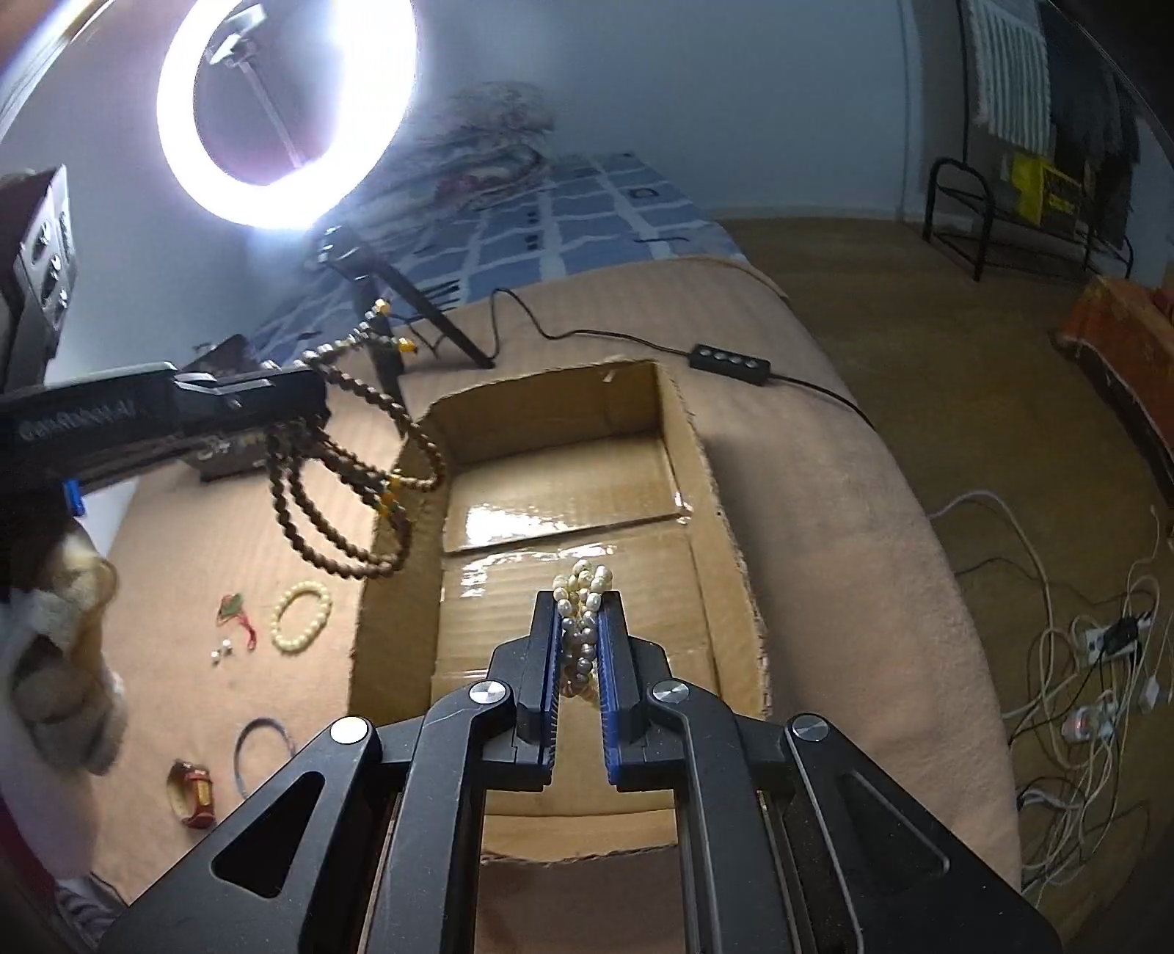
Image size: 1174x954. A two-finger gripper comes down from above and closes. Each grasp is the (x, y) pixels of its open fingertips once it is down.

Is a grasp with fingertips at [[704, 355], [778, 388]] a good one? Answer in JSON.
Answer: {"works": false, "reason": "finger_hits_object"}

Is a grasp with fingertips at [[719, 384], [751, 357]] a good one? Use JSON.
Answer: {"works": true}

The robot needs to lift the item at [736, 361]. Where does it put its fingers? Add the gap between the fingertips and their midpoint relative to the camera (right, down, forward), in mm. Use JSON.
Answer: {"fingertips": [[728, 346], [754, 398]], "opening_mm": 73, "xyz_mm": [135, -97, 348]}

